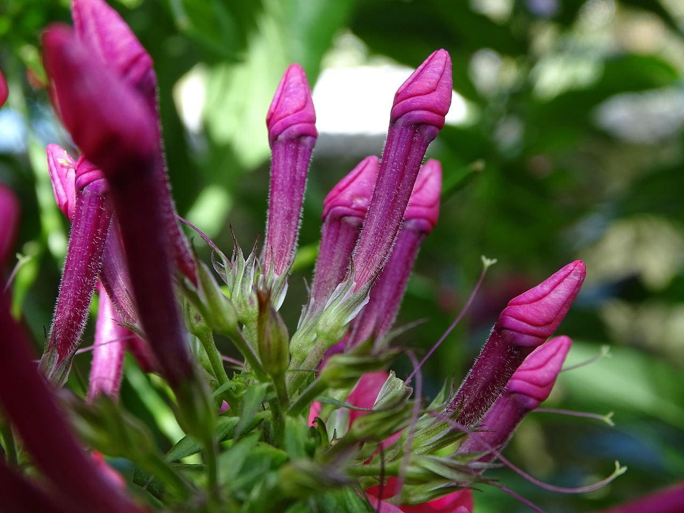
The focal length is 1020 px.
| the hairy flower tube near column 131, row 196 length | 0.024m |
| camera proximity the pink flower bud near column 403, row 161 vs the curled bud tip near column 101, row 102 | the curled bud tip |
